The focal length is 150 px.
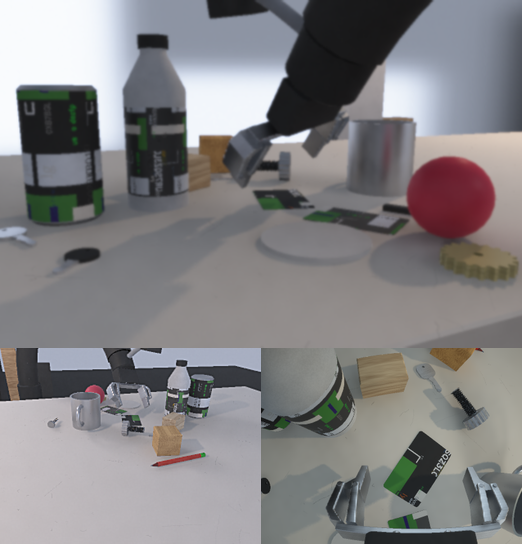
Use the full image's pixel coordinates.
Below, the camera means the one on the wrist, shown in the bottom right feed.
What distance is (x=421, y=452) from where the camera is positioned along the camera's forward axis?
0.189 metres

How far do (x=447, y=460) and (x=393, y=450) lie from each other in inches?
2.88

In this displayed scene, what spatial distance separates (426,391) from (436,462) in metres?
0.100

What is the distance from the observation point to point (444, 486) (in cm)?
18.8

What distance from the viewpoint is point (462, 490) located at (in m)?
0.189

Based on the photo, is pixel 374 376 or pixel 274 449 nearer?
pixel 374 376

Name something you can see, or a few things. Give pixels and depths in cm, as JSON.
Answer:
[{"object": "block", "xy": [382, 375], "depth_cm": 15.5}, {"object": "card", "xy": [417, 469], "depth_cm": 18.6}, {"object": "bolt", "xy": [471, 411], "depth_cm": 17.6}, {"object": "key", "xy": [428, 375], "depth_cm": 19.8}, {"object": "bottle", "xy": [292, 370], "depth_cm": 5.6}]

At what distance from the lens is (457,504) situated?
0.187 meters

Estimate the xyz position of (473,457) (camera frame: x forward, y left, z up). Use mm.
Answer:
(195, -118, -15)

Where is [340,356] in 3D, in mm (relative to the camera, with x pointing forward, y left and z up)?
(195, 80, 136)

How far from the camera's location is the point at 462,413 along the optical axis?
20.0 cm

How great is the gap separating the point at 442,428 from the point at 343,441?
131 mm

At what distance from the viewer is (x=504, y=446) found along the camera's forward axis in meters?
0.202

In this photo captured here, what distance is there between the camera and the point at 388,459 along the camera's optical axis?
18.6 centimetres

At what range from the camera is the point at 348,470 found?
181 millimetres

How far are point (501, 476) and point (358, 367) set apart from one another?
222 millimetres
